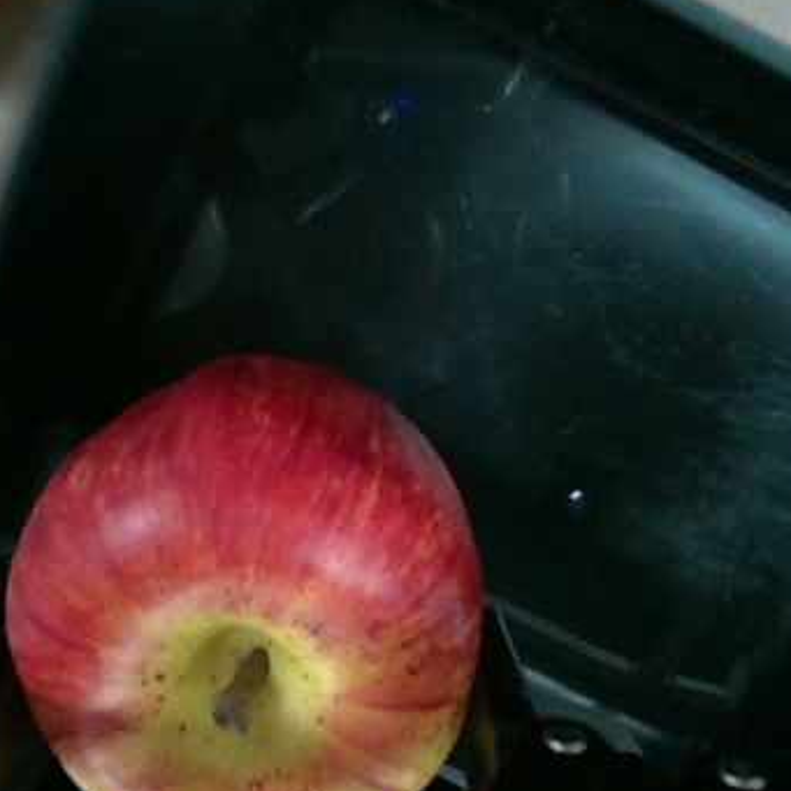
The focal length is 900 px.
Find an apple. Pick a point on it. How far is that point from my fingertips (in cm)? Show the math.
Where the fingertips would meet: at (259, 690), depth ≈ 16.4 cm
Apple: at (244, 601), depth ≈ 11.9 cm
Ahead = object depth − fingertip depth = 11.9 − 16.4 = -4.5 cm
Right of the fingertips ≈ 0.1 cm
Down from the fingertips ≈ -2.9 cm
Total distance = √(ahead² + right² + down²) = √((-4.5)² + 0.1² + (-2.9)²) = 5.4 cm
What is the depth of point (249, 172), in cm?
25.3
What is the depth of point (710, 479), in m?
0.261
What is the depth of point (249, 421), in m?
0.129
